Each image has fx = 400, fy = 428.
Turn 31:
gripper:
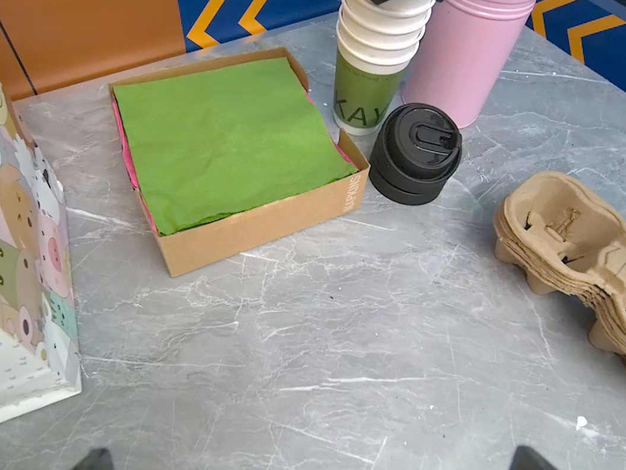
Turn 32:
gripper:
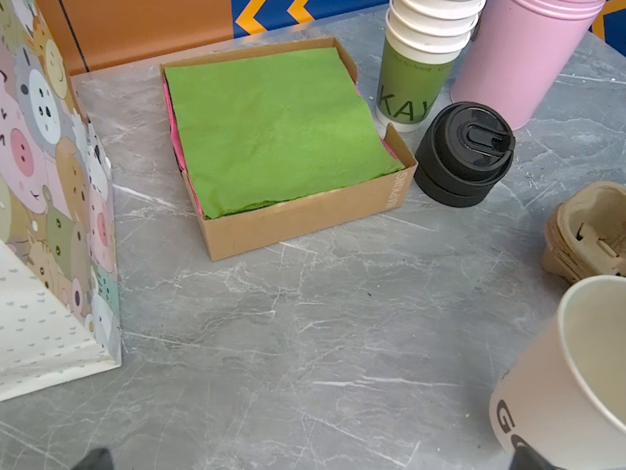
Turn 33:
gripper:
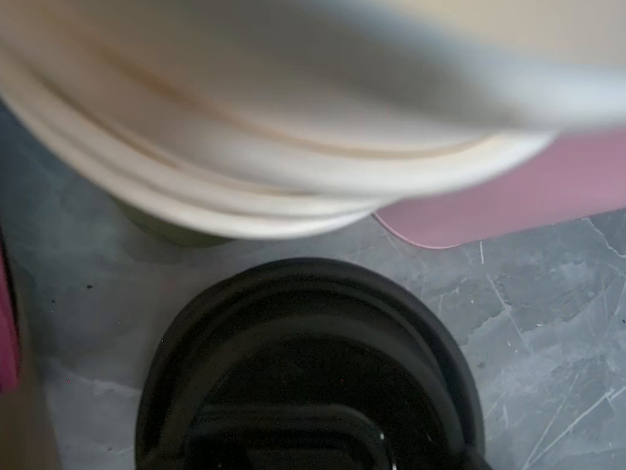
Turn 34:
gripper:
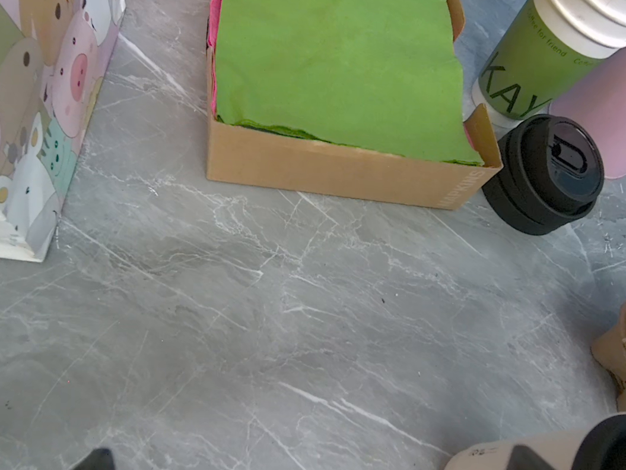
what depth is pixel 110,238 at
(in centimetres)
24.7
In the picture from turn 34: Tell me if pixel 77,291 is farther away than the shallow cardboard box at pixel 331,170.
nope
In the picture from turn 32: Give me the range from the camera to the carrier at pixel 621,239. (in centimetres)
38.1
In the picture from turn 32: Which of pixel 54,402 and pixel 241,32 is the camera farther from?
pixel 241,32
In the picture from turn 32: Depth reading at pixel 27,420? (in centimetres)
28.7
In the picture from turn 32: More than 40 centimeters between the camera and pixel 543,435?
nope
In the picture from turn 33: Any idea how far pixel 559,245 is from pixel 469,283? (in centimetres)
8.0
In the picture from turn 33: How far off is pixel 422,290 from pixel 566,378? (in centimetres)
11.4
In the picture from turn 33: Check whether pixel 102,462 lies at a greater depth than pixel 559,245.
nope
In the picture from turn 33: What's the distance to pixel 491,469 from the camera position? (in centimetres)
8.5
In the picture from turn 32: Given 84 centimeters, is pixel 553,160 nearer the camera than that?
yep
